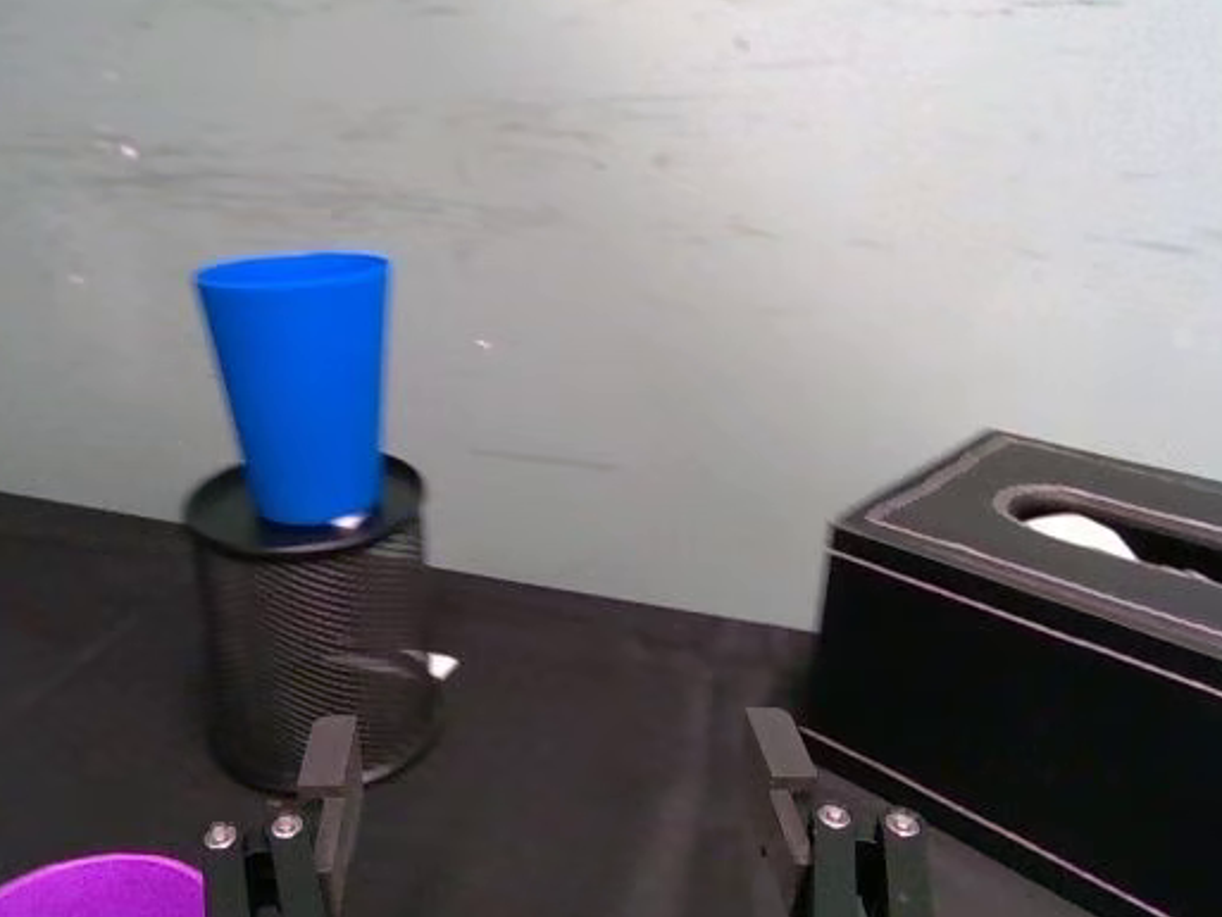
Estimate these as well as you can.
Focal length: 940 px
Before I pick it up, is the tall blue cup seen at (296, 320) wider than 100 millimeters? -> no
